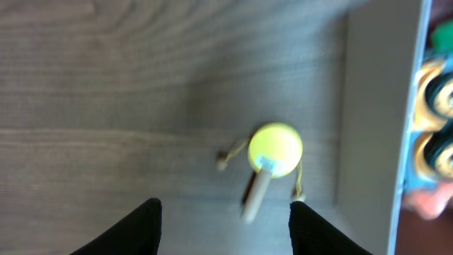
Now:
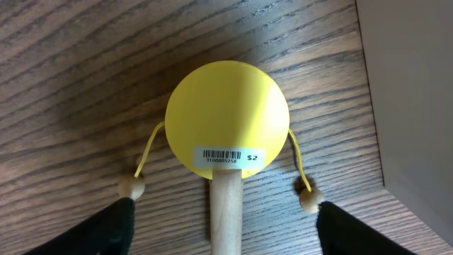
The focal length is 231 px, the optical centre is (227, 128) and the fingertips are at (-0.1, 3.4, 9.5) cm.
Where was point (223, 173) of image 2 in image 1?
[265, 171]
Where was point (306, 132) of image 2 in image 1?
[305, 168]
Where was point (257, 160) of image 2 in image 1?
[280, 171]
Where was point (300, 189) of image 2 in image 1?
[293, 193]
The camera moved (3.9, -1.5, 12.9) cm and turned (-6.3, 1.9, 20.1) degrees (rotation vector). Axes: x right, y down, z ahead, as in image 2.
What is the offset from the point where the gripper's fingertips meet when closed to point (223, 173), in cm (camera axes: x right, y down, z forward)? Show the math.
Same point in image 1: (265, 171)
Lens distortion: small
Corrected for the turn = (265, 171) rotated by (6.3, -1.9, -20.1) degrees = (265, 131)
Shift in x = 265 − 223 = 42 px
Pixels from centre = 265 − 227 = 38 px
Depth = (focal length × move right − pixels from centre × move ahead) / shift = (231 × 3.9 − 38 × 12.9) / 42 = (900.9 − 490.2) / 42 = 410.7 / 42 = 9.8 cm
Right of the camera = (x − centre x) × depth / focal length = (223 − 227) × 9.8 / 231 = -0.2 cm
Down from the camera = (y − centre y) × depth / focal length = (173 − 128) × 9.8 / 231 = 1.9 cm
From the fingertips = (right, down, depth) − fingertips = (-0.2, 1.9, 9.8) − (-0.1, 3.4, 9.5) = (-0.1, -1.5, 0.3) cm
Between the fingers? maybe
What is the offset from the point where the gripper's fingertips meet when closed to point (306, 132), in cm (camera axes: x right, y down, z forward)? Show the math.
Same point in image 1: (305, 168)
Lens distortion: small
Corrected for the turn = (305, 168) rotated by (6.3, -1.9, -20.1) degrees = (301, 115)
Shift in y = 115 − 132 = -17 px
Pixels from centre = 115 − 128 = -13 px
Depth = (focal length × move down − pixels from centre × move ahead) / shift = (231 × (-1.5) − (-13) × 12.9) / (-17) = (-346.5 − (-167.7)) / (-17) = -178.8 / (-17) = 10.5 cm
Right of the camera = (x − centre x) × depth / focal length = (306 − 227) × 10.5 / 231 = 3.6 cm
Down from the camera = (y − centre y) × depth / focal length = (132 − 128) × 10.5 / 231 = 0.2 cm
From the fingertips = (right, down, depth) − fingertips = (3.6, 0.2, 10.5) − (-0.1, 3.4, 9.5) = (3.7, -3.2, 1.0) cm
Between the fingers? no
